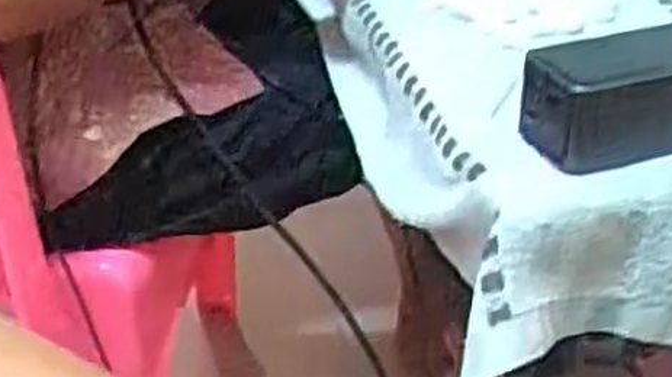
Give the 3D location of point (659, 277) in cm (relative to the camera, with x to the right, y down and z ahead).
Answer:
(15.4, 4.2, 52.4)

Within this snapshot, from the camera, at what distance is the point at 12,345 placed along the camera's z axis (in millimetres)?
244

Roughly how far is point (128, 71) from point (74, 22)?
0.056m

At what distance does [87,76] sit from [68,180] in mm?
80

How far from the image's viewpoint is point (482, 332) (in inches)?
19.87

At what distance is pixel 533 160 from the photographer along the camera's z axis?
21.01 inches

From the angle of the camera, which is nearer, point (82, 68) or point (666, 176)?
point (666, 176)

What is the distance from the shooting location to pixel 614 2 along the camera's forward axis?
0.691 metres

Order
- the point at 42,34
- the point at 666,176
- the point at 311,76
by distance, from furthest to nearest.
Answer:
the point at 311,76 → the point at 42,34 → the point at 666,176

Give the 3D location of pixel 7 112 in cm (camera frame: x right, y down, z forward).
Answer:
(-22.3, -5.2, 72.9)

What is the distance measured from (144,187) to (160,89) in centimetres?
7.3

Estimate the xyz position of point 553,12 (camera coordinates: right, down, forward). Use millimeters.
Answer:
(135, -110, 678)

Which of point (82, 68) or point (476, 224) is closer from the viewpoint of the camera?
point (476, 224)

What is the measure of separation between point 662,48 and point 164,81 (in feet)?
1.218

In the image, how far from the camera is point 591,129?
20.45 inches

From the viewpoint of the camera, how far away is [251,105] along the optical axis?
79.3 cm

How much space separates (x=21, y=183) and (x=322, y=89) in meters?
0.227

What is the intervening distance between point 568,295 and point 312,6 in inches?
16.52

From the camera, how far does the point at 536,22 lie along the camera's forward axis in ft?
2.205

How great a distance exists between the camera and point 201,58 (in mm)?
795

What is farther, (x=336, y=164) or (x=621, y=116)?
(x=336, y=164)

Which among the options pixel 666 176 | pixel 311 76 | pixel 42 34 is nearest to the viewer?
pixel 666 176

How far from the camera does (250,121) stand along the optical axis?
0.793 metres
